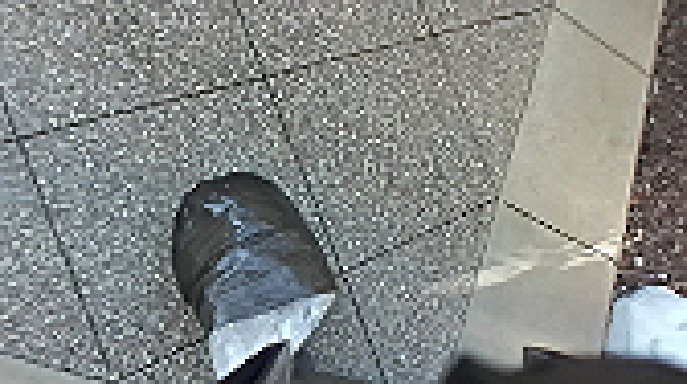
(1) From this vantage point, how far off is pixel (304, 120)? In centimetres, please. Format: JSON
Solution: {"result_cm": 102.4}
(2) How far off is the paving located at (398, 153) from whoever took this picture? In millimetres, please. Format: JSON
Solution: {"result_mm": 1105}
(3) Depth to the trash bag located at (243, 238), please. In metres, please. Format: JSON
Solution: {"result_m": 0.671}
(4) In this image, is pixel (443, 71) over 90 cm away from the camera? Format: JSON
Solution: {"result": true}
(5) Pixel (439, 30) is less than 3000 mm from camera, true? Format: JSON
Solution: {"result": true}
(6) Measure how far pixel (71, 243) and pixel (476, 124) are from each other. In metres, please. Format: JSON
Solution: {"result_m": 1.157}
